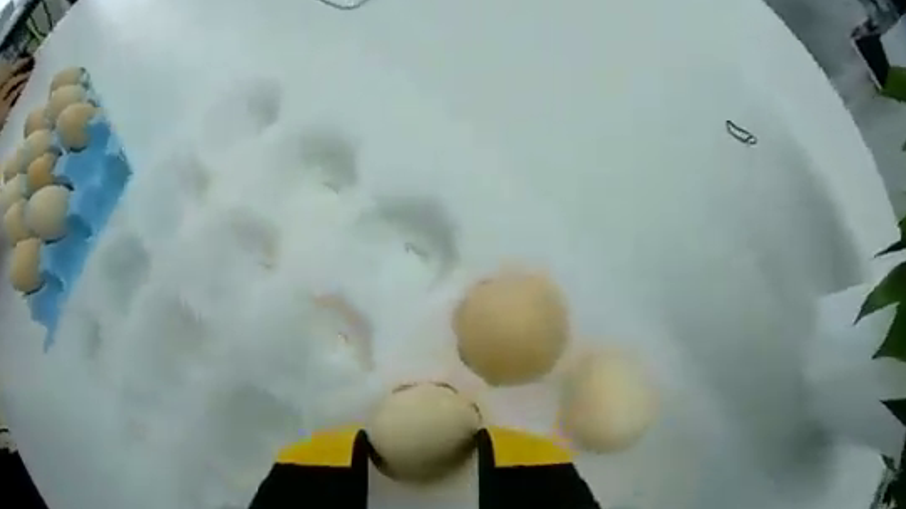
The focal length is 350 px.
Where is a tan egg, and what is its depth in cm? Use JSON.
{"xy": [509, 322], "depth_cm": 11.6}
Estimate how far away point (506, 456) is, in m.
0.087
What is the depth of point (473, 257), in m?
0.140
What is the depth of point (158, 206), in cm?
14.5
